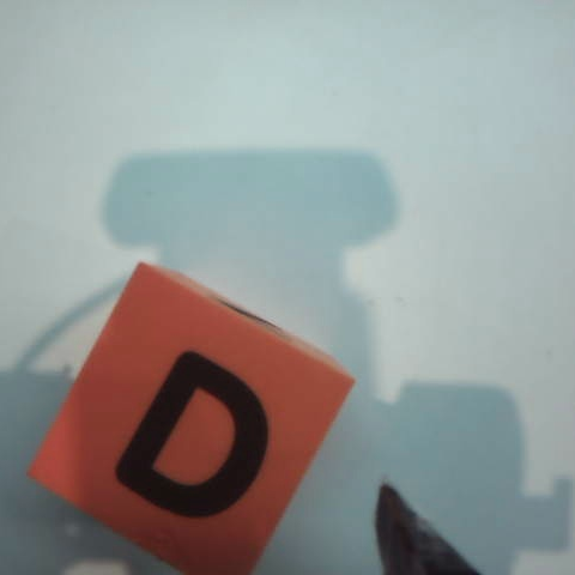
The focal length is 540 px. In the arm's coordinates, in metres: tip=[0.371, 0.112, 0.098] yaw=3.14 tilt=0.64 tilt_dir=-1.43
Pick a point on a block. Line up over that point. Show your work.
Block: pixel (197, 416)
Going straight down, the gripper lands at: (181, 473)
Gap right in the picture ~ 0.003 m
Gap up in the picture ~ 0.011 m
Picture right, in the arm's axes = (cos(yaw), sin(yaw)) = (cos(3.14), sin(3.14)) = (-1.000, 0.002)
Picture up, in the arm's axes = (-sin(yaw), cos(yaw)) = (-0.002, -1.000)
Move = gap right * picture right + gap up * picture up = 0.003 * (-1.000, 0.002) + 0.011 * (-0.002, -1.000) = (-0.003, -0.011) m
New position = tip + move = (0.371, 0.112) + (-0.003, -0.011) = (0.368, 0.101) m
Length of the move = sqrt((-0.003)**2 + (-0.011)**2) = 0.011 m
Already lined up (within 0.02 m)? 0.011 < 0.02, so yes
